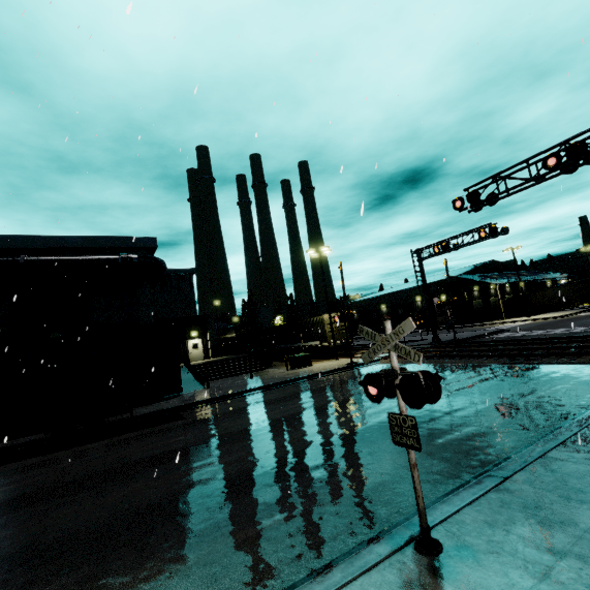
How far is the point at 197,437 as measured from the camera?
38.7ft

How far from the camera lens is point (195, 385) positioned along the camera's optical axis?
79.6ft

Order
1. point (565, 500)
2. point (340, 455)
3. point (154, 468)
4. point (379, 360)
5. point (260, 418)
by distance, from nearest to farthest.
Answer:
point (565, 500), point (340, 455), point (154, 468), point (260, 418), point (379, 360)

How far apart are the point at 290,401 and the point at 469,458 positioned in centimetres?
962

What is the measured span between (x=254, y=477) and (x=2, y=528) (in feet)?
17.7

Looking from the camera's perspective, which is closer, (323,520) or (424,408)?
(323,520)

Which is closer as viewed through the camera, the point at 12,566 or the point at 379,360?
the point at 12,566

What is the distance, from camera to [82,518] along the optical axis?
6929mm

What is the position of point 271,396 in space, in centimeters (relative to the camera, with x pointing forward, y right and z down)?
(1774, -129, 550)

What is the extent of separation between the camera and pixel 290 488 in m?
6.82

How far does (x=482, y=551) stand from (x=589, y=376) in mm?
11451

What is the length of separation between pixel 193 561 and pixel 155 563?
629 mm

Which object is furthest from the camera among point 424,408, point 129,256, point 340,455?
point 129,256

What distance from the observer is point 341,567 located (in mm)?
3951

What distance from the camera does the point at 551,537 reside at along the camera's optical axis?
12.9ft

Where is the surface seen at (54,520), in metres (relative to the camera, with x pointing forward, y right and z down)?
(7.03, -5.14, 4.83)

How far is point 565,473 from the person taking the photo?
5.28 m

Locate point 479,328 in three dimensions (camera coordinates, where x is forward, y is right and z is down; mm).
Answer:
(44202, 24670, 4581)

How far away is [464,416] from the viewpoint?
9574 millimetres

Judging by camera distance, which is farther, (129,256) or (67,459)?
(129,256)

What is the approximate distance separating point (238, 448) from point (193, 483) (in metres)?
2.13

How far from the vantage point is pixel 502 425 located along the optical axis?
334 inches

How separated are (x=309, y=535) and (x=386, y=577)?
5.65 ft
